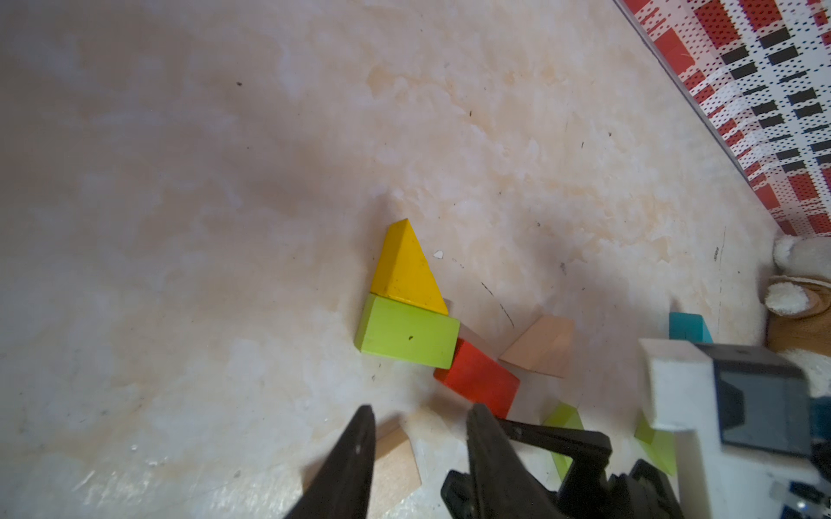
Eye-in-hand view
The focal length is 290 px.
the yellow triangle seen at [406, 270] offset above or below gripper aim (wrist camera)	Up: 1.2 cm
the lime green block seen at [406, 332] distance (gripper tips)	7.5 cm
sideways and up-down gripper shift to the tan block seen at [396, 458]	Left: 1.3 cm; down: 8.1 cm
jaw tip to the red block seen at [478, 380] distance	10.7 cm
lateral correction for the tan triangle seen at [539, 346]	Right: 8.8 cm
the tan triangle seen at [539, 346] depth along approach from fingertips	10.1 cm
